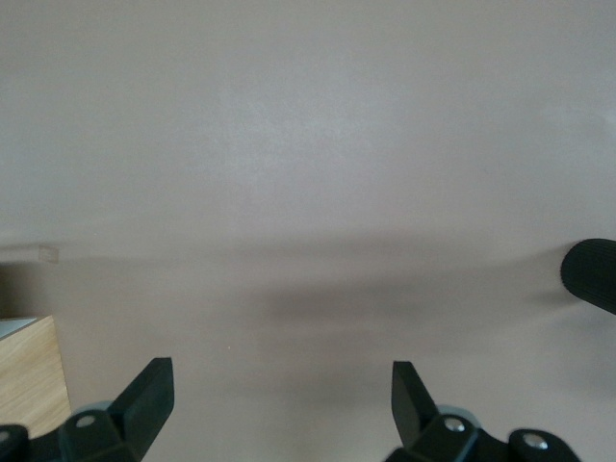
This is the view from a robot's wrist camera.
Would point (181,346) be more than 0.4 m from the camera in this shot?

Yes.

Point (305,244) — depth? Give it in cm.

55.1 cm.

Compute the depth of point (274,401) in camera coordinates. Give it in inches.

23.1 in.

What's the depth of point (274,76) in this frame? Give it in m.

0.517 m.

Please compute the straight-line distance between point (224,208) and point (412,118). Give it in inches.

11.7 in.

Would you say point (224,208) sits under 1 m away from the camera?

Yes.

